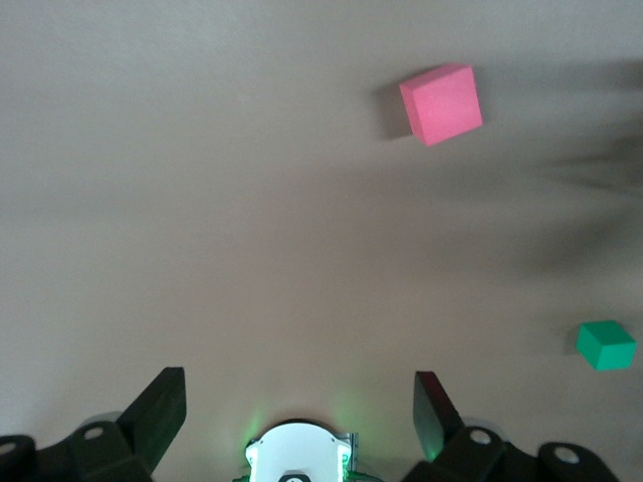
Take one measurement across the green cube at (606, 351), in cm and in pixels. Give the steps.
Physical span ≈ 7.3 cm
Opposite edges: (606, 320), (606, 370)
Span in pixels = 370 - 320 = 50 px
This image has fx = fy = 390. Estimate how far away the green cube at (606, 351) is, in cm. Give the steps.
Depth = focal length × physical span / span in pixels = 390 × 7.3 / 50 = 56.9 cm
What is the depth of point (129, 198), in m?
0.479
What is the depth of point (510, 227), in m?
0.513
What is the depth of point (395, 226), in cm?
50.7
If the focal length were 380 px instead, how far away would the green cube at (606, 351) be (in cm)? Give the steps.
Depth = focal length × physical span / span in pixels = 380 × 7.3 / 50 = 55.5 cm
